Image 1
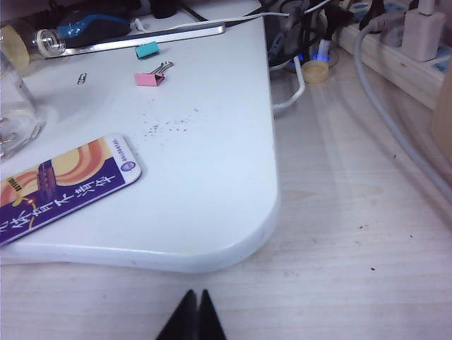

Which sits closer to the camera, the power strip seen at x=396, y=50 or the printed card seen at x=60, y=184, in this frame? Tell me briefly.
The printed card sits closer.
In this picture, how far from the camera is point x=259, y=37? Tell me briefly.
It's 14.6 inches away.
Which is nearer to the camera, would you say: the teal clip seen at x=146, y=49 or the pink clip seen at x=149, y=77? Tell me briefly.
It looks like the pink clip is nearer.
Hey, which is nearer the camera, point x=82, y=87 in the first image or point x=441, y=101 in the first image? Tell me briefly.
It's point x=441, y=101 in the first image.
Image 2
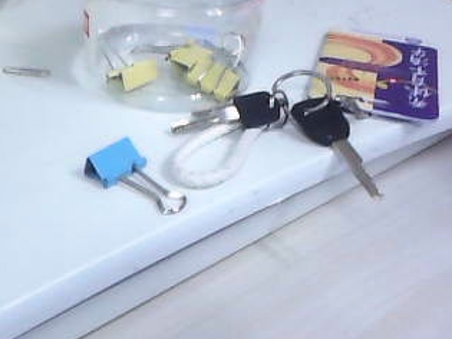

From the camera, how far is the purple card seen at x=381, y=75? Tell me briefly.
15.7 inches, roughly.
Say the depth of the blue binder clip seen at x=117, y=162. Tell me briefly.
About 11.5 inches from the camera.
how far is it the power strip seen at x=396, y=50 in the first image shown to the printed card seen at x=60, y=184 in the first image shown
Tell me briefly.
Roughly 13.6 inches in a straight line.
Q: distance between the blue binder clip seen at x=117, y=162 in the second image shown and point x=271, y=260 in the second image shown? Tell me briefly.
That's roughly 4.2 inches.
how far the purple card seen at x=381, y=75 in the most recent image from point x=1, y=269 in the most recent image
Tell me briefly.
Approximately 10.1 inches.
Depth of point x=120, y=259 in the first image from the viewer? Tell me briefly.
Its depth is about 7.2 inches.
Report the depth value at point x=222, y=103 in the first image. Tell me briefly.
Roughly 11.0 inches from the viewpoint.
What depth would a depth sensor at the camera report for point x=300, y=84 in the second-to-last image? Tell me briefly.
About 12.7 inches from the camera.
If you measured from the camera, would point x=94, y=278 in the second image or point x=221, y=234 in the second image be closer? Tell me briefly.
Should be point x=94, y=278 in the second image.
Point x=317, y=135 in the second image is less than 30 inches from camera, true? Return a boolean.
True
